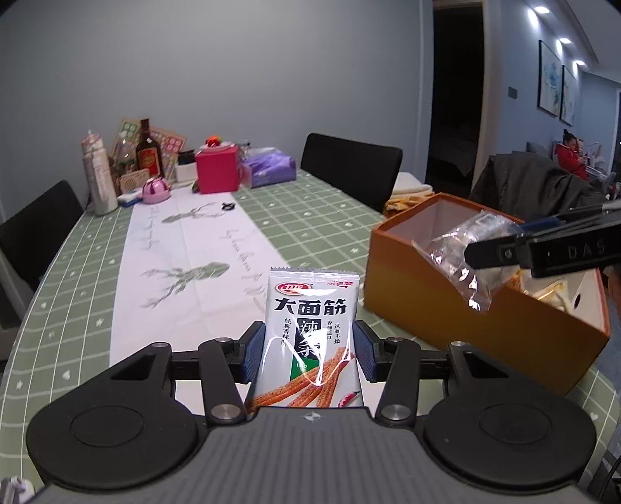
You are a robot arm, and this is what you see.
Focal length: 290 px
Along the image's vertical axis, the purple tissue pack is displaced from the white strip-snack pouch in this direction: up.
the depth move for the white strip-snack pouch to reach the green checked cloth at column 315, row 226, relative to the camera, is farther
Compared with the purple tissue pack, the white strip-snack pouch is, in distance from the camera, closer.
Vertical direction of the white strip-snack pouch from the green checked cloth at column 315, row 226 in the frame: down
